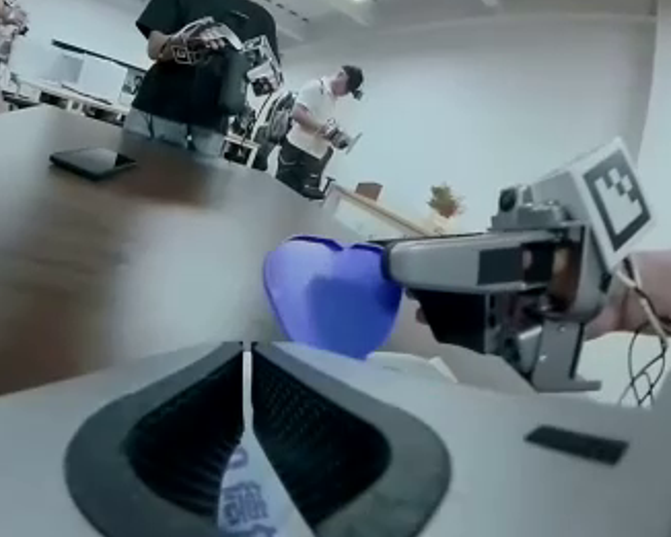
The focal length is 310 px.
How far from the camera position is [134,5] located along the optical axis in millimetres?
3044

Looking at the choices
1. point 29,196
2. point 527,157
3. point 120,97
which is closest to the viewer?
point 29,196

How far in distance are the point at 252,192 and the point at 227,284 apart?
17.57 inches

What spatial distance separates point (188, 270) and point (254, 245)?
0.132 metres

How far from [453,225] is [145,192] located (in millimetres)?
2531

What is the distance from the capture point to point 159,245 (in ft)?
0.830

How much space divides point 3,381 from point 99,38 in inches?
229.82

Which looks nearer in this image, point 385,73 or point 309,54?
point 385,73

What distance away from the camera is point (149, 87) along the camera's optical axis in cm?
72.5

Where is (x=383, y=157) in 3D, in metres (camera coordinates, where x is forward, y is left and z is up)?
(3.038, -0.517, 1.083)

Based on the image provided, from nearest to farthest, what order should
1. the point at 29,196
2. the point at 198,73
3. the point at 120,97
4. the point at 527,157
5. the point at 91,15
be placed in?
the point at 29,196 → the point at 198,73 → the point at 120,97 → the point at 527,157 → the point at 91,15

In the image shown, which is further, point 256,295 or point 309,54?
point 309,54

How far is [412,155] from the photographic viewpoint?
9.213 ft

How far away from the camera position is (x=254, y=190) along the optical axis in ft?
2.286

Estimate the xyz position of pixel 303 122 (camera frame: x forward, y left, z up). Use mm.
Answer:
(2032, 191, 1024)

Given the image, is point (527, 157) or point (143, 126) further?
point (527, 157)

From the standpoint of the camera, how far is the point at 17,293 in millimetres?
119

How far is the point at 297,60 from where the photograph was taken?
13.255 feet

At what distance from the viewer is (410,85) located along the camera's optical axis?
9.066 ft

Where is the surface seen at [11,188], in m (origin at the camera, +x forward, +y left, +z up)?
(0.181, 0.295, 0.057)

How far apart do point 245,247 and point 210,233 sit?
0.045 m

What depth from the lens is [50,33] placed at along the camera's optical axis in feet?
8.405

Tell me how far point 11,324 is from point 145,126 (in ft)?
2.986
